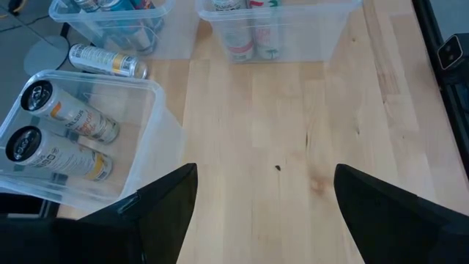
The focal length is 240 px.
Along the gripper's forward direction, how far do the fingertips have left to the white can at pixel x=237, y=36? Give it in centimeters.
Estimated 35 centimeters.
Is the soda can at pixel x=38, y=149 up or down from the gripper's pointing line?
Move down.
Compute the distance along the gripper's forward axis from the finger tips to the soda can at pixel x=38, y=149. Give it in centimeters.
Roughly 20 centimeters ahead of the tips.
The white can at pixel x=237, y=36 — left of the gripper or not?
yes
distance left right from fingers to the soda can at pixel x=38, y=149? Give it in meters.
Best guess: 0.28 meters left.
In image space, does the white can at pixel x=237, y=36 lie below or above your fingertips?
In the image, the white can at pixel x=237, y=36 is above the fingertips.
